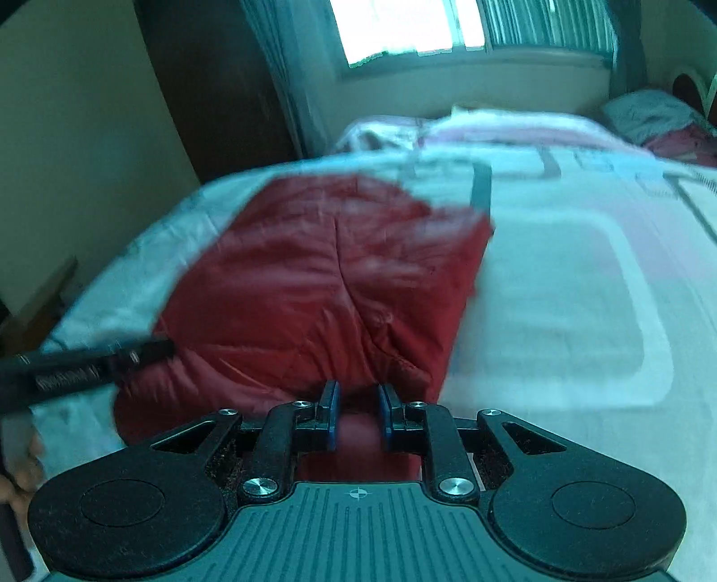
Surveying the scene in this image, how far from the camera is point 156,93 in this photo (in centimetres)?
154.6

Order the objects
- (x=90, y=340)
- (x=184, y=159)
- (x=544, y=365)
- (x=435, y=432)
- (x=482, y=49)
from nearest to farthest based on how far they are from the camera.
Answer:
(x=435, y=432)
(x=544, y=365)
(x=90, y=340)
(x=482, y=49)
(x=184, y=159)

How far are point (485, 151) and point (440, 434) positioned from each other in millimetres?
544

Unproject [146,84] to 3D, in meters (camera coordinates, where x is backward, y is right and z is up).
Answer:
(-1.451, -1.394, 1.472)

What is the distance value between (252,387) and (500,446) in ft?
0.376

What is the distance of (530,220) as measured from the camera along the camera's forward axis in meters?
0.319

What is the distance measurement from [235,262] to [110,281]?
40.8cm

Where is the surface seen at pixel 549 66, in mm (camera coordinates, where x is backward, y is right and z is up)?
(-1161, 975, 1258)

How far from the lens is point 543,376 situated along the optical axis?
0.630ft

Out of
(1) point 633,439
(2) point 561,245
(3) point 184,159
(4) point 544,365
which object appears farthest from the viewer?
(3) point 184,159

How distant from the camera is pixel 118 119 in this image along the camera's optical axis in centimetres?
135.3

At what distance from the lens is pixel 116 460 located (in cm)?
5.5

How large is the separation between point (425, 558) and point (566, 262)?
0.969ft

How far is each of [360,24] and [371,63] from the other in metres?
0.296

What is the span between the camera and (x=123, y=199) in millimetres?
1536

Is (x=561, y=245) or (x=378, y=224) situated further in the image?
(x=561, y=245)

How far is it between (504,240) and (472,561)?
31.4 centimetres

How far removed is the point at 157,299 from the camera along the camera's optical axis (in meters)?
0.360

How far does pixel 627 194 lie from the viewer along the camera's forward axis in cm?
31.8

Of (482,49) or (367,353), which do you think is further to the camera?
(482,49)

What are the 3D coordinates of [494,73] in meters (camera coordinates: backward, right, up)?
(-1.283, 0.689, 1.215)

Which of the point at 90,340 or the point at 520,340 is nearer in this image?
the point at 520,340

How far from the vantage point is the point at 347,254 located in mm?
189
